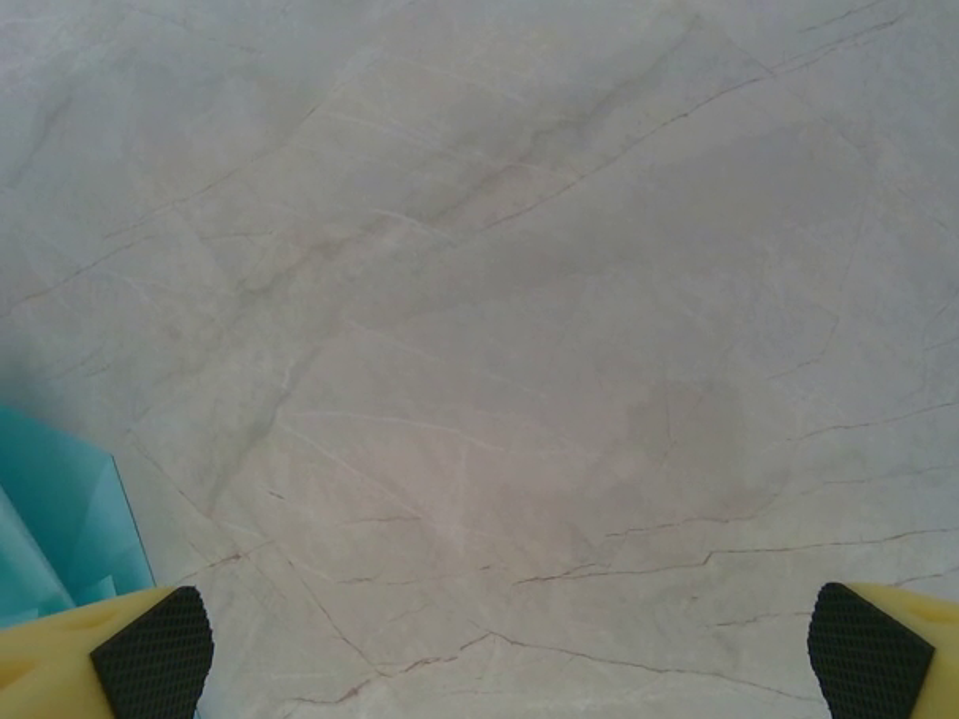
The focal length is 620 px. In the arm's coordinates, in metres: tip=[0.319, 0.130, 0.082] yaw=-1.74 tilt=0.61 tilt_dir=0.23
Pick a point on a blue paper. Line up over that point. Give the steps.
Blue paper: pixel (72, 550)
Where the gripper would land: (581, 543)
Gap right in the picture ≈ -0.171 m
Gap up in the picture ≈ -0.008 m
Picture right, in the arm's axes = (cos(yaw), sin(yaw)) = (cos(-1.74), sin(-1.74)) = (-0.168, -0.986)
Picture up, in the arm's axes = (-sin(yaw), cos(yaw)) = (0.986, -0.168)
Move = gap right × picture right + gap up × picture up = -0.171 × (-0.168, -0.986) + (-0.008) × (0.986, -0.168) = (0.021, 0.170) m
Target = tip + move = (0.319, 0.130) + (0.021, 0.170) = (0.340, 0.300) m
Length of the move = √(0.021² + 0.170²) = 0.171 m
Lined up before moving (within 0.02 m)? 0.171 ≥ 0.02, so no
